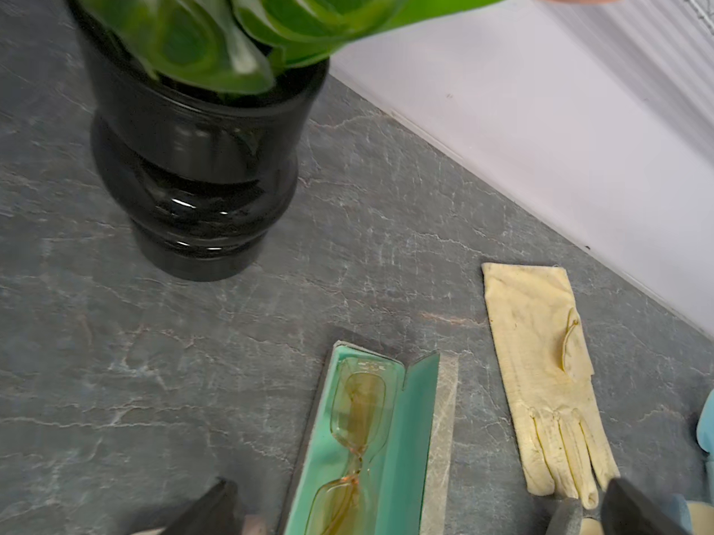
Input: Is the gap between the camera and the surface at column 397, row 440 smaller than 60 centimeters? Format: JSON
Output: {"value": true}
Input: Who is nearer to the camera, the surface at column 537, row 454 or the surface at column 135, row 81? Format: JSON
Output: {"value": "surface at column 135, row 81"}
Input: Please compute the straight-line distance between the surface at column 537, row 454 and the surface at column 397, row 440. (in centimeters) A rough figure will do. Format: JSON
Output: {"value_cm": 17}
